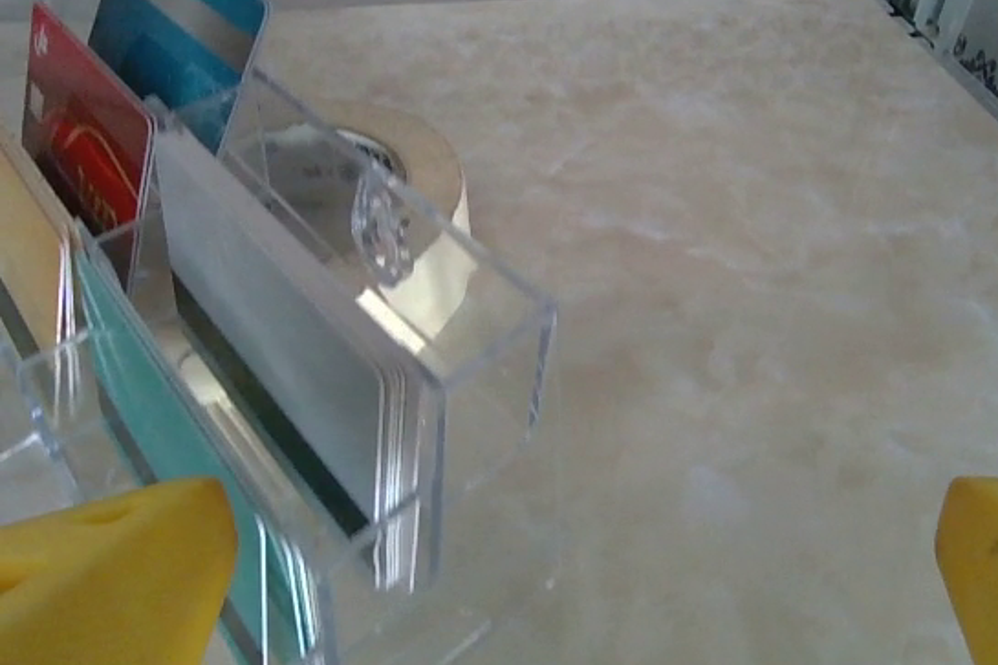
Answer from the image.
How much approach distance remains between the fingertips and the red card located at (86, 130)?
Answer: Something like 10.5 centimetres.
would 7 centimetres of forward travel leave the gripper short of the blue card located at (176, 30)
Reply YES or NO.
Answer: YES
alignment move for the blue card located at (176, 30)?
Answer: 10.4 centimetres left and 4.2 centimetres up.
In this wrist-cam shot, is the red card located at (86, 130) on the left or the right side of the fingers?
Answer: I'm going with left.
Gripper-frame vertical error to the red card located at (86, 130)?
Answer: Move 2.0 centimetres up.
